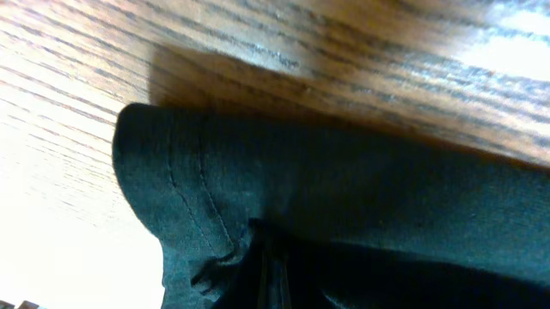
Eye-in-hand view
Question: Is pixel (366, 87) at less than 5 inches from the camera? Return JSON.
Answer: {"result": true}

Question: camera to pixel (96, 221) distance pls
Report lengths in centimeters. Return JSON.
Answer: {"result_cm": 13.7}

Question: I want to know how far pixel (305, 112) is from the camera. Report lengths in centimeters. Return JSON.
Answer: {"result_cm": 6.5}

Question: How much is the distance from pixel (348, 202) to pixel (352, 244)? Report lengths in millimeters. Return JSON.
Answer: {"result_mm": 17}

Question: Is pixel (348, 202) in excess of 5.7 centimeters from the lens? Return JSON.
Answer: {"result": true}

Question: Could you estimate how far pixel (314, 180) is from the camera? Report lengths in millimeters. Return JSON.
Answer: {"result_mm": 73}

